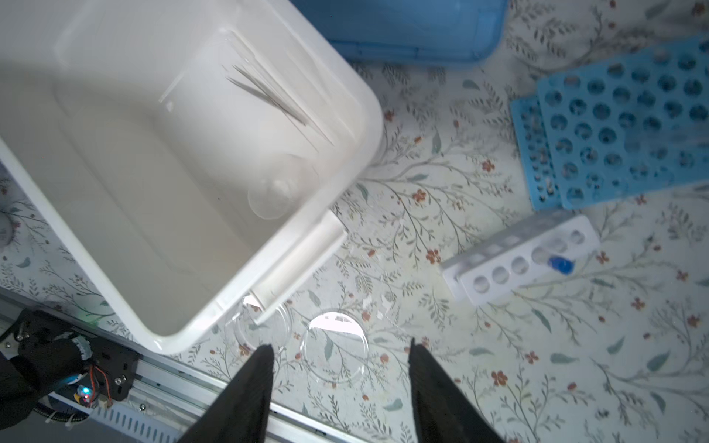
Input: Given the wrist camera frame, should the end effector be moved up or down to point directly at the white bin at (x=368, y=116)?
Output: Up.
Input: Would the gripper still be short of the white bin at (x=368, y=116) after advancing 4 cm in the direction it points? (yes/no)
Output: yes
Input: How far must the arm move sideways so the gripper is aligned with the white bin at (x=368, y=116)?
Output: Just about 1.9 cm to the right.
